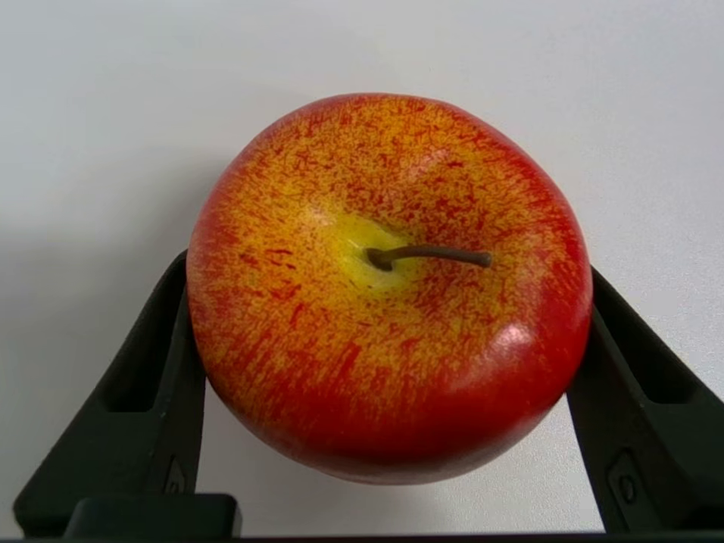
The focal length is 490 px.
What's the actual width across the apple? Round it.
Roughly 7 cm.
